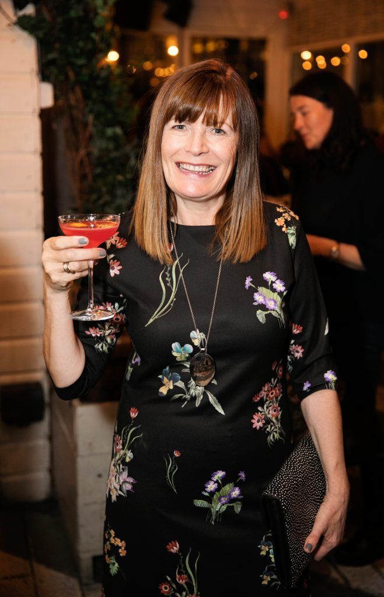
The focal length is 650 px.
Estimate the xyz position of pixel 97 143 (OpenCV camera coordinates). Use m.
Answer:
(-0.47, -0.78, 3.24)

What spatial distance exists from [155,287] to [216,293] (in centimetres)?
15

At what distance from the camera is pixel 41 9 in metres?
2.90

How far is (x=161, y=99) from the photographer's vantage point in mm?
1562

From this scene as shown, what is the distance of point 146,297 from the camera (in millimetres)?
1549

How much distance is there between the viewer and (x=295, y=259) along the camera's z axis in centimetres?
163

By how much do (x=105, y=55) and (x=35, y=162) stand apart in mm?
685

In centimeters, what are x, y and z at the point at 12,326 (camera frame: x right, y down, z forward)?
(-83, 13, 302)

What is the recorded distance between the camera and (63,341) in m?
1.50

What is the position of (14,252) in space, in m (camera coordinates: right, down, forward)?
(-0.80, -0.21, 2.95)

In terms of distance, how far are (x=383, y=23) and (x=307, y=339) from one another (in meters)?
5.69

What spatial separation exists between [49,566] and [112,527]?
4.20 feet

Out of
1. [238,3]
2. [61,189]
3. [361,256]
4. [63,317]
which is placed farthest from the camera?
[238,3]

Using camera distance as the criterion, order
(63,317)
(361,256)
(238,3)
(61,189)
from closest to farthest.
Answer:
(63,317), (361,256), (61,189), (238,3)

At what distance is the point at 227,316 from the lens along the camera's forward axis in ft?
5.01

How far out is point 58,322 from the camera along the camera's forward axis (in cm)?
148

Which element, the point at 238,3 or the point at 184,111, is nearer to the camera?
the point at 184,111

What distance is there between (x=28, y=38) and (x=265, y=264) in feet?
5.93

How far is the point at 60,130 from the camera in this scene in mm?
3732

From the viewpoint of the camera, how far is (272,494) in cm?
146

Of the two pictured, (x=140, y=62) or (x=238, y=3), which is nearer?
(x=140, y=62)

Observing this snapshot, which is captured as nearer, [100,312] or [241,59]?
[100,312]

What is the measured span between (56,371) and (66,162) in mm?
2528
